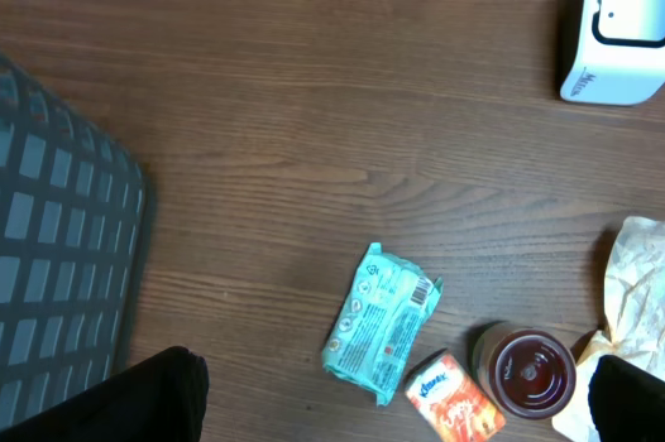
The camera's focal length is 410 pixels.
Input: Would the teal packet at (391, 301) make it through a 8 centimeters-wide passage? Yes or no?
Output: yes
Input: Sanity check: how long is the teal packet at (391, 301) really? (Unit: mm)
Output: approx. 114 millimeters
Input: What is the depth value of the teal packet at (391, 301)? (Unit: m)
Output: approx. 0.365 meters
